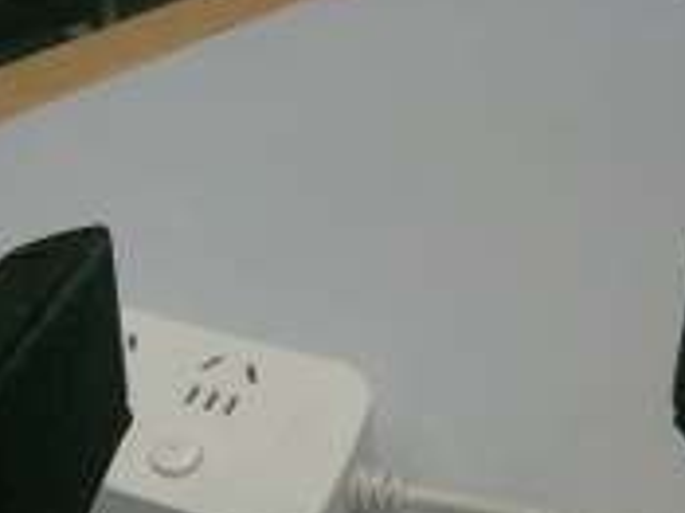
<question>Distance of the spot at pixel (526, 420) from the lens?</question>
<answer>Depth: 0.289m.</answer>
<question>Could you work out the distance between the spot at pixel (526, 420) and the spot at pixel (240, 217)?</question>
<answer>They're about 0.165m apart.</answer>
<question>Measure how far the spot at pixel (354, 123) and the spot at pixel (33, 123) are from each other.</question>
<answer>The distance is about 0.170m.</answer>
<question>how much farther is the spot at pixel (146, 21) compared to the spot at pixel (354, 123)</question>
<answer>The spot at pixel (146, 21) sits 0.135m further back.</answer>
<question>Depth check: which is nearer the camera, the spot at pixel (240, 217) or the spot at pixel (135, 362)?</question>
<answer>the spot at pixel (135, 362)</answer>
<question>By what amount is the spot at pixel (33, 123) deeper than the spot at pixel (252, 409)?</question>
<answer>It's 0.202m deeper.</answer>
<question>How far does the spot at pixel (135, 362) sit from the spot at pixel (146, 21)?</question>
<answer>My estimate is 0.378m.</answer>
